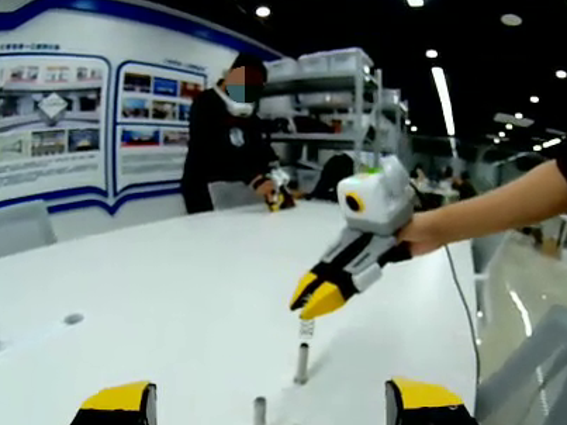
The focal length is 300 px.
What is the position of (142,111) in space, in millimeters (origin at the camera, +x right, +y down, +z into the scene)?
(-1145, -865, 2189)

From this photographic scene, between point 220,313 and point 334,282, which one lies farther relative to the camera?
point 220,313

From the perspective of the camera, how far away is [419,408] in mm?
74

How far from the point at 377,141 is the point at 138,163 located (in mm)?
2220

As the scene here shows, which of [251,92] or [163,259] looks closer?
[163,259]

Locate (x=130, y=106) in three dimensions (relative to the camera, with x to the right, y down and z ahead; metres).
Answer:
(-1.209, -0.890, 2.074)

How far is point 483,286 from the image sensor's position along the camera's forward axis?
2.741ft

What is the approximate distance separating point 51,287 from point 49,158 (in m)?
1.64

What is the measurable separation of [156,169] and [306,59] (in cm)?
165.3

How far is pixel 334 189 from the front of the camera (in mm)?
2365

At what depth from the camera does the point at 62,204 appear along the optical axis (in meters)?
1.72

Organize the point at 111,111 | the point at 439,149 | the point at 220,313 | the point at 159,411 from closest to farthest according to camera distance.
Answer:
the point at 159,411 < the point at 220,313 < the point at 111,111 < the point at 439,149

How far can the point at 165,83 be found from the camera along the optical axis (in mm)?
2316

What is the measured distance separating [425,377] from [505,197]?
0.26 metres

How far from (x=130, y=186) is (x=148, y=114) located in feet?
2.06

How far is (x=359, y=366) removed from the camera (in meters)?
0.36

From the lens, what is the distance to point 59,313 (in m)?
0.41

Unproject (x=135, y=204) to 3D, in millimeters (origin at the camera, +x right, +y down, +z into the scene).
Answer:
(-1226, -87, 2277)

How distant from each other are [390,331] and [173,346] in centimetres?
34.9

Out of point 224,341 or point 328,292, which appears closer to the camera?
point 328,292

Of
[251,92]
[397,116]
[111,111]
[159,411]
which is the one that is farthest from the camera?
[397,116]

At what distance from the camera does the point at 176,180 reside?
2586mm

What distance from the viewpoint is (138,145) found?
7.245ft
